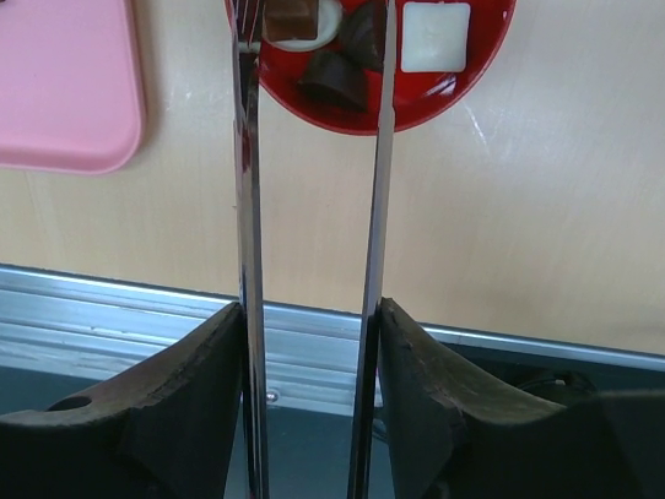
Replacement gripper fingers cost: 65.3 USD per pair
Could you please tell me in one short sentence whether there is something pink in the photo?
Yes, there is a pink object with a rounded corner on the left.
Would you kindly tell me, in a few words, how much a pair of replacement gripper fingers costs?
65.3 USD per pair
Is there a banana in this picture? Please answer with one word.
No
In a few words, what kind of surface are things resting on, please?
A light wood-coloured tabletop
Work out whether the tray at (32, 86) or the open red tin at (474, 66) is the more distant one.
tray
